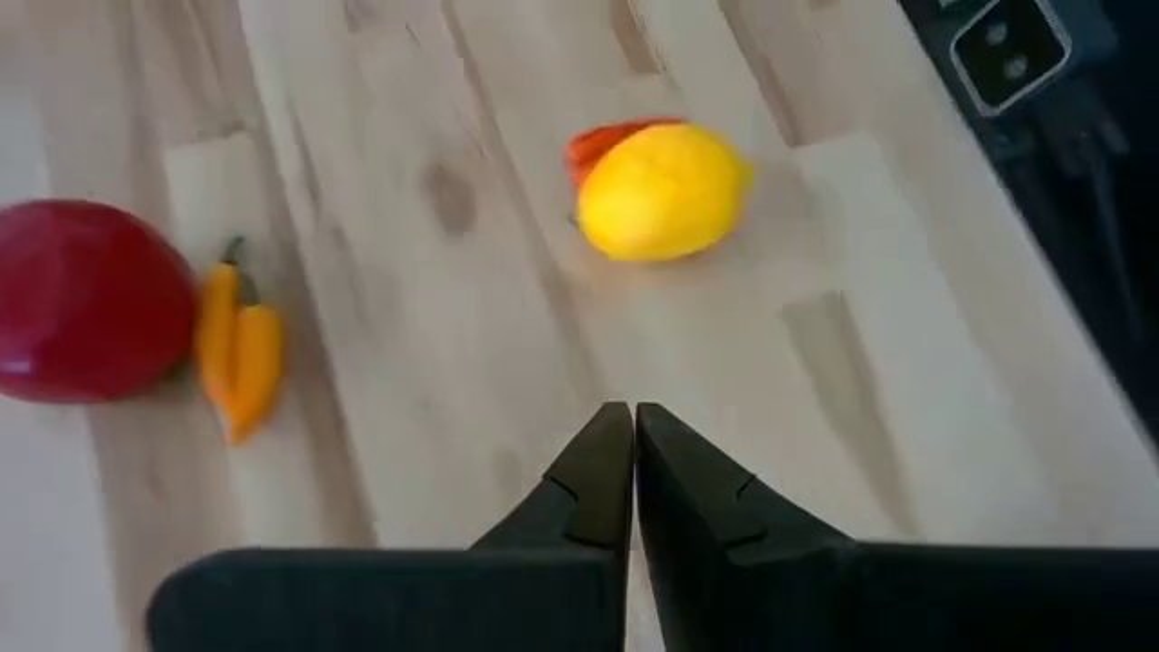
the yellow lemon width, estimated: 6.2cm
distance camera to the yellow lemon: 21.2cm
